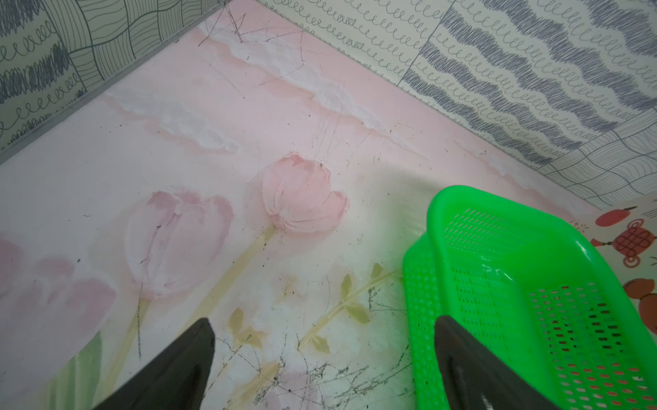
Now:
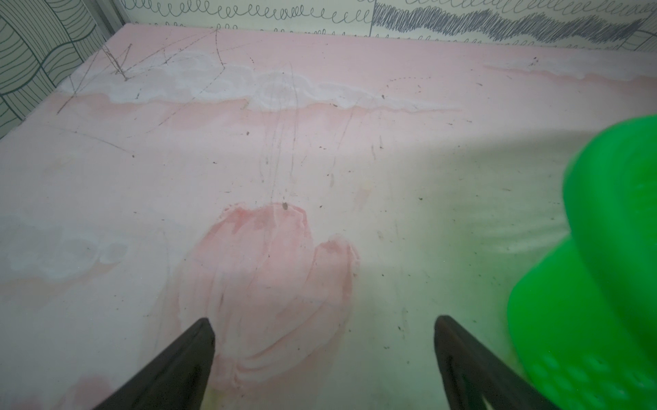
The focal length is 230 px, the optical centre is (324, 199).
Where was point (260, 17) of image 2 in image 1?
[333, 35]
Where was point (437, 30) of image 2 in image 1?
[439, 104]
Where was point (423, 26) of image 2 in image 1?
[432, 96]
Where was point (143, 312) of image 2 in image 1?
[245, 181]
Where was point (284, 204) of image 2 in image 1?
[321, 164]
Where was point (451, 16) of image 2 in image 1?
[450, 100]
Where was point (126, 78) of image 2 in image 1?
[241, 40]
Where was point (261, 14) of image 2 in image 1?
[334, 34]
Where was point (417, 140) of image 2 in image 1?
[399, 164]
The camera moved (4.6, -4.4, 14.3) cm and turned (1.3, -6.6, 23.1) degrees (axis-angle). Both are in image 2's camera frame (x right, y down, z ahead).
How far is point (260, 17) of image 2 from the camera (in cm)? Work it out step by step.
Same point in image 1: (333, 35)
Lens distortion: small, but non-square pixels can throw off triangulation
Depth by eye: about 35.2 cm
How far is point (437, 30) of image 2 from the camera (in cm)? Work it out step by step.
Same point in image 1: (439, 104)
Lens distortion: small, but non-square pixels can throw off triangulation
Depth by eye: about 36.1 cm
